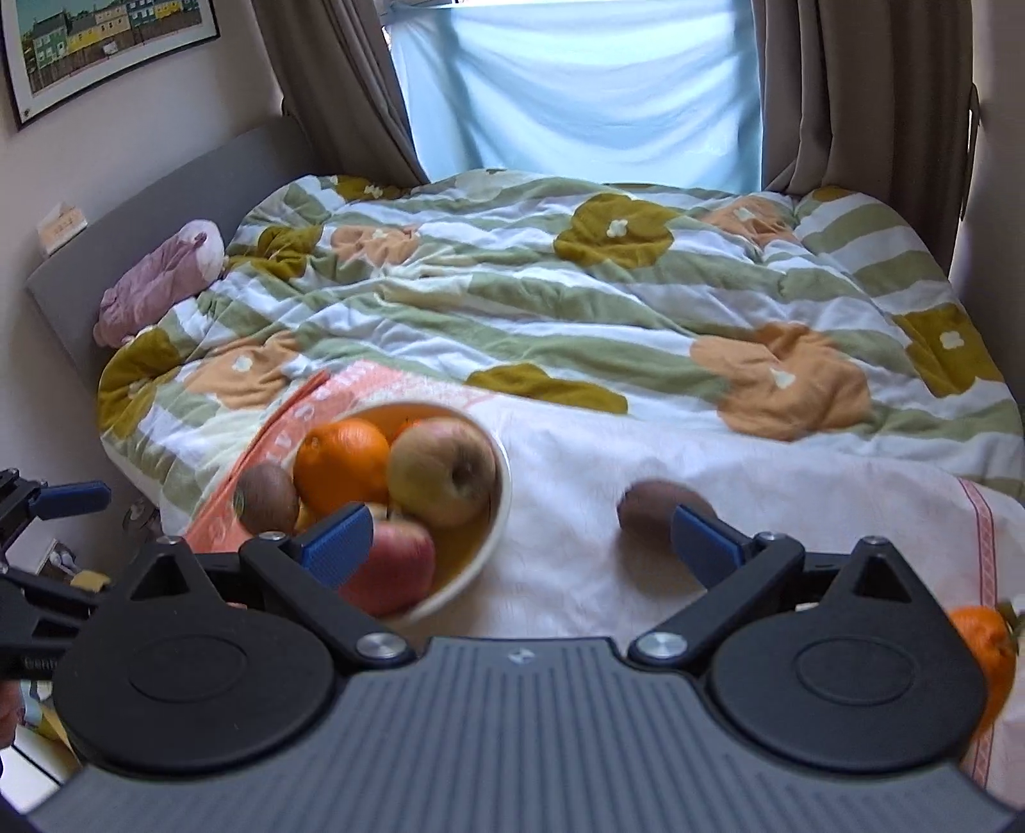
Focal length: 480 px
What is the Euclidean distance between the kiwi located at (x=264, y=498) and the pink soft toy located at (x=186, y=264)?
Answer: About 37.8 in
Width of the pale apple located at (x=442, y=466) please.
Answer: About 2.8 in
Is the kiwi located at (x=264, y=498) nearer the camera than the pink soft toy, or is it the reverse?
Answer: The kiwi
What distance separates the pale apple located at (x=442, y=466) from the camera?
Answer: About 11.4 in
